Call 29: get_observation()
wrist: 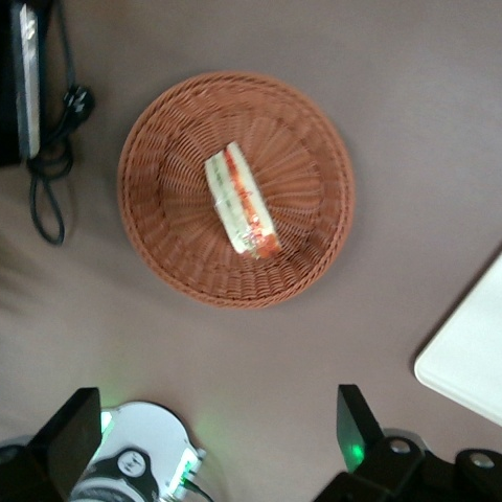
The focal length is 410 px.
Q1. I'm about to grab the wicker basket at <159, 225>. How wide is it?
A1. 11 inches.

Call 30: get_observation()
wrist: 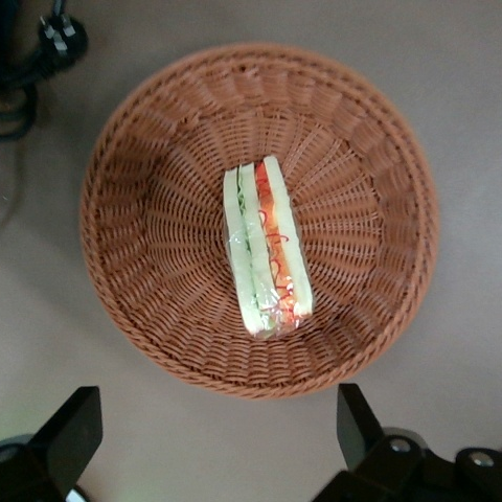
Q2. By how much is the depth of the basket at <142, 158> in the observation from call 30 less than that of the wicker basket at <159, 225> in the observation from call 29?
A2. 8 inches.

